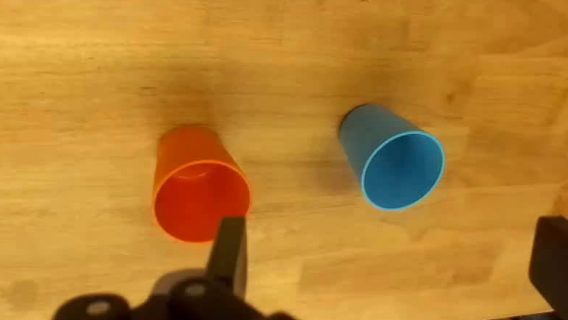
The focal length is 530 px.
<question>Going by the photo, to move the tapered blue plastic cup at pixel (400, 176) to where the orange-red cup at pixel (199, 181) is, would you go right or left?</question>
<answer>Left.</answer>
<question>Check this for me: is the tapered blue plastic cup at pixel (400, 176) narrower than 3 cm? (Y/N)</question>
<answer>N.</answer>
